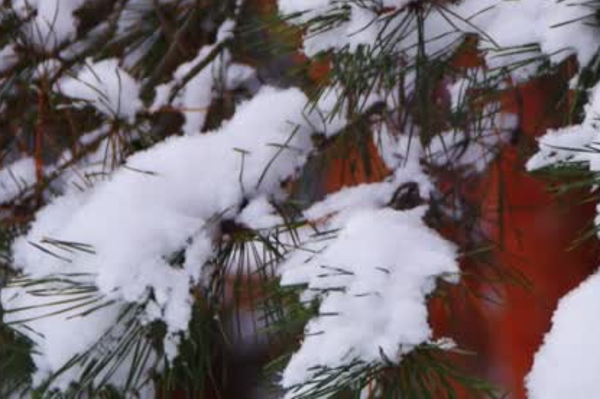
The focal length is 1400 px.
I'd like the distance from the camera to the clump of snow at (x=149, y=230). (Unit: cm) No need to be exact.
82
